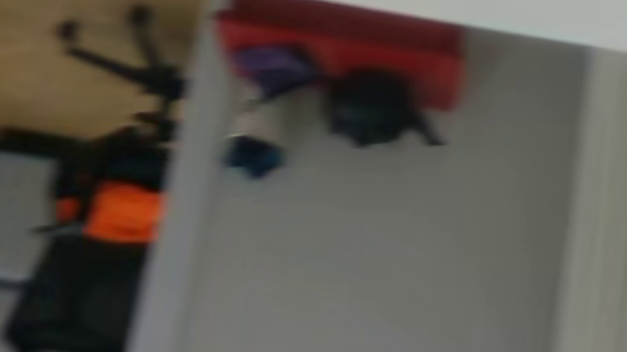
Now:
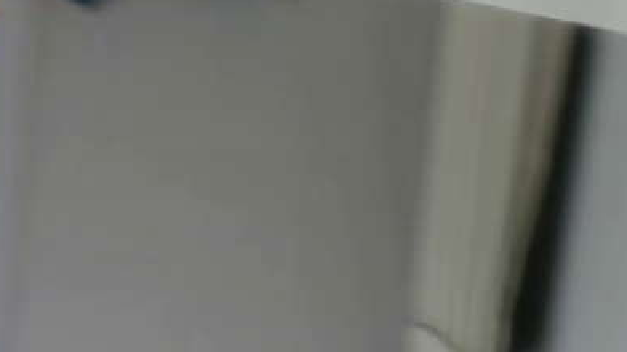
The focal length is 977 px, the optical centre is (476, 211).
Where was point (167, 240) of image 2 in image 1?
out of view
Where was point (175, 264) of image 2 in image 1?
out of view
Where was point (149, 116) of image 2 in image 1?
[302, 269]
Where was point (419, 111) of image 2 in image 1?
[551, 255]
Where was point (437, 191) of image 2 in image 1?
[574, 316]
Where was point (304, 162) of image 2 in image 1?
[443, 308]
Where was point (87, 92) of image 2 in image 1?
[247, 249]
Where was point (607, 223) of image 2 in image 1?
out of view
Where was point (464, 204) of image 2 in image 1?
[603, 322]
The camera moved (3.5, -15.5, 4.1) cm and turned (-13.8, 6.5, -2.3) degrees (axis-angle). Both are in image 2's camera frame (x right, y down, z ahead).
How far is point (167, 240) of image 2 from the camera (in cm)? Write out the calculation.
In image 1: out of view, so can't triangulate
Estimated depth ≈ 150.3 cm
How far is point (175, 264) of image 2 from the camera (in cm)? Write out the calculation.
In image 1: out of view, so can't triangulate
Estimated depth ≈ 150.6 cm
